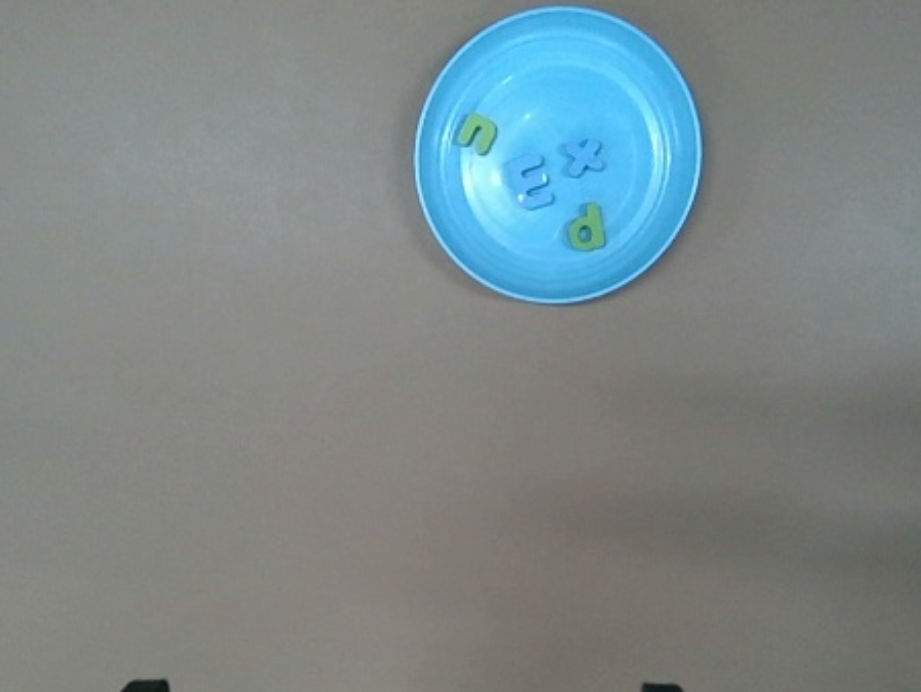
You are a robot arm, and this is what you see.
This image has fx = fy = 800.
| camera-to-blue plate distance | 56.8 cm |
| the blue plate est. width | 19.8 cm |
